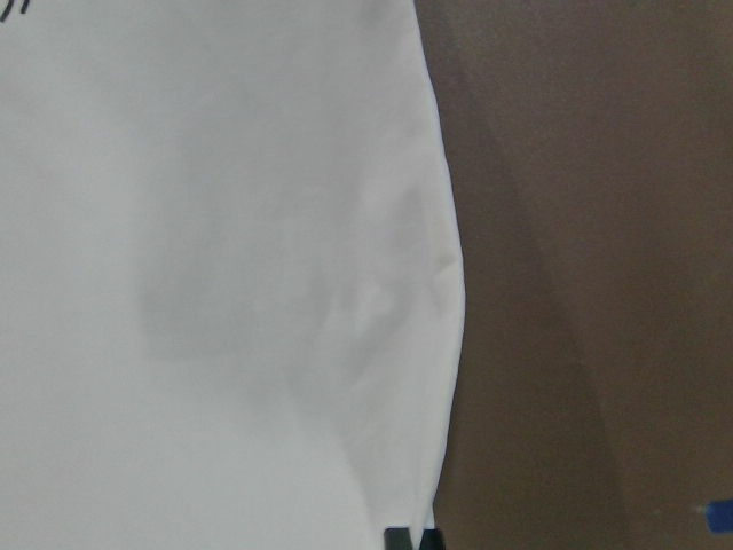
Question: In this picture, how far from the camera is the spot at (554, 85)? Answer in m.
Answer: 0.185 metres

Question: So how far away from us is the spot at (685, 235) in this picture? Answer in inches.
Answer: 6.9 inches

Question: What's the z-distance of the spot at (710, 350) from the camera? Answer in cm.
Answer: 17.3 centimetres

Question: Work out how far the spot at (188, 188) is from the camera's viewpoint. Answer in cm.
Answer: 20.4 centimetres

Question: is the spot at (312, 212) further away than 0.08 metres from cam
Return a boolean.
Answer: True

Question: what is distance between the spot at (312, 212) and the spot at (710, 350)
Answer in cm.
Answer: 14.3 centimetres

